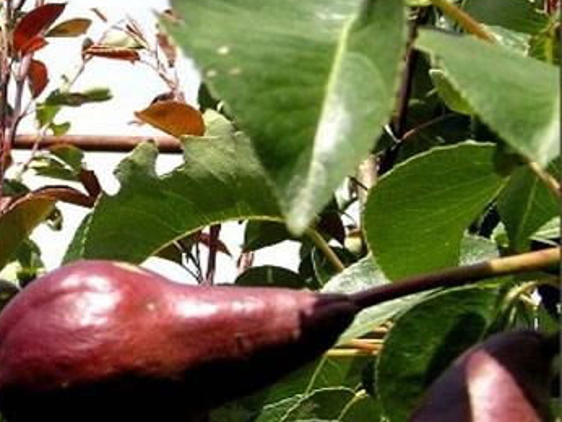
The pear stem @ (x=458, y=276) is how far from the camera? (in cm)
around 48.7 centimetres
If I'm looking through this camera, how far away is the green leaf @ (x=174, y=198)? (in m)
around 0.598 metres
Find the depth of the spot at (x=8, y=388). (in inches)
around 18.5 inches
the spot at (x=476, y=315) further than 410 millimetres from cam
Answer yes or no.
yes
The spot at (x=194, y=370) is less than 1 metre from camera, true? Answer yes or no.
yes
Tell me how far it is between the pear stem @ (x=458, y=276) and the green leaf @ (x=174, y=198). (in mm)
around 125 millimetres
